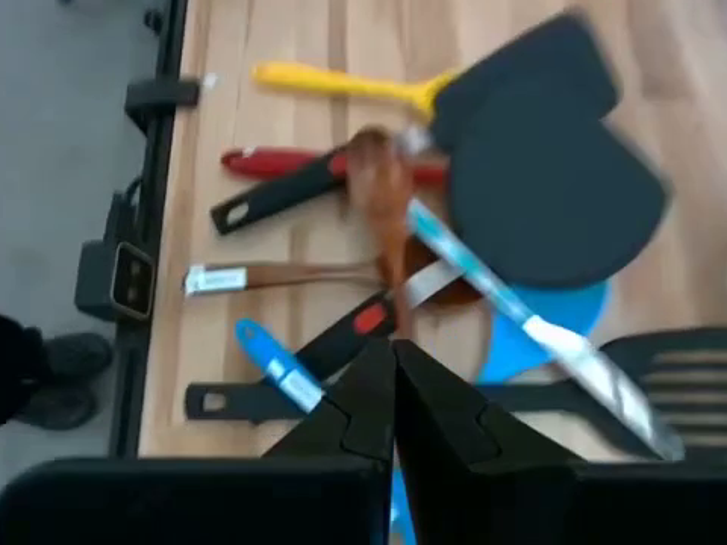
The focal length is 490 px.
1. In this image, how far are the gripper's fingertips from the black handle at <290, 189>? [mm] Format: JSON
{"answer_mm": 252}
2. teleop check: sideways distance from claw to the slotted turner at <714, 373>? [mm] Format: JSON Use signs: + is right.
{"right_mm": 212}
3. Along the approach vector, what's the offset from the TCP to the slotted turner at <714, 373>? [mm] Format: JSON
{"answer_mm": 160}
